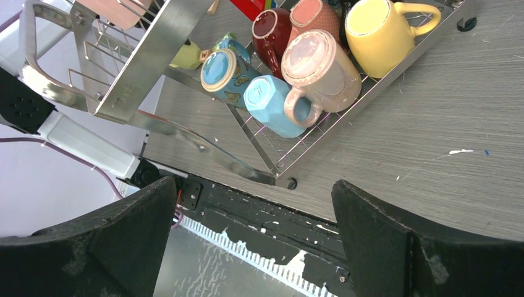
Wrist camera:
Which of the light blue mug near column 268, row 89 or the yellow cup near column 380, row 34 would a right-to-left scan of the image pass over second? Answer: the light blue mug
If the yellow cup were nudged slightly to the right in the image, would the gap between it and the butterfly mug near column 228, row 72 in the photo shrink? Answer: no
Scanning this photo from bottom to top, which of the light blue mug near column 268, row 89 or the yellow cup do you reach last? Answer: the yellow cup
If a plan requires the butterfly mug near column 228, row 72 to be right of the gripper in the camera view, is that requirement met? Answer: no
